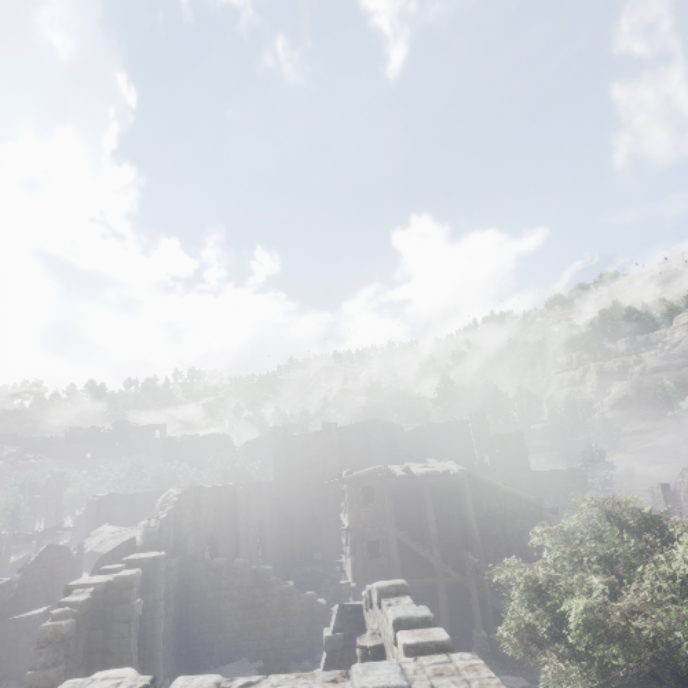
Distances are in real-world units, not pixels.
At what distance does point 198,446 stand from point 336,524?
35749 millimetres

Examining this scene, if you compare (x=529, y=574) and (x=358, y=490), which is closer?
(x=529, y=574)

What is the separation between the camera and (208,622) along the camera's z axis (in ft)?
72.7

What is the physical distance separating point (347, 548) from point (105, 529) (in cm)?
2606

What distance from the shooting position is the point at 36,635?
2151 cm

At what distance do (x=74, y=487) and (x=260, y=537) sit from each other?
56611mm

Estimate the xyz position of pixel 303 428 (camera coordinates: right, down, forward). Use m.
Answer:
(-6.80, 14.54, 71.86)

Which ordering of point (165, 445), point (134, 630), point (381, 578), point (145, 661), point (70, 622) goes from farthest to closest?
point (165, 445) → point (381, 578) → point (145, 661) → point (134, 630) → point (70, 622)

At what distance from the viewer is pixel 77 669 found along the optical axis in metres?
12.9

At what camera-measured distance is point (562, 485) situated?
50358mm

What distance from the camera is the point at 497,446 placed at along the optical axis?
169ft

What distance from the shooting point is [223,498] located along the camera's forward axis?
29.3m

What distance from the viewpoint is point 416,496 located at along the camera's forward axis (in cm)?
2708

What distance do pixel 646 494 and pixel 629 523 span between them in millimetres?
62018

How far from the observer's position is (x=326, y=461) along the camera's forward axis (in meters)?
40.5

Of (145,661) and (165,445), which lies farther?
(165,445)

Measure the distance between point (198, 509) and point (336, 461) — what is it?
16424 mm

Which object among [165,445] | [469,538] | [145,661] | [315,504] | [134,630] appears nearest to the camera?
[134,630]

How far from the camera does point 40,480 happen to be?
231 feet

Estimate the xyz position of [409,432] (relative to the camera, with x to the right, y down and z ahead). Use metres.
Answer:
(7.20, 10.40, 49.54)

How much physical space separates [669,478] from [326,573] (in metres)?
56.9

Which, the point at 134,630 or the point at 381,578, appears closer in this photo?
the point at 134,630

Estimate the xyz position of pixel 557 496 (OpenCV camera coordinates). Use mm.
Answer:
(23855, 17511, 50245)
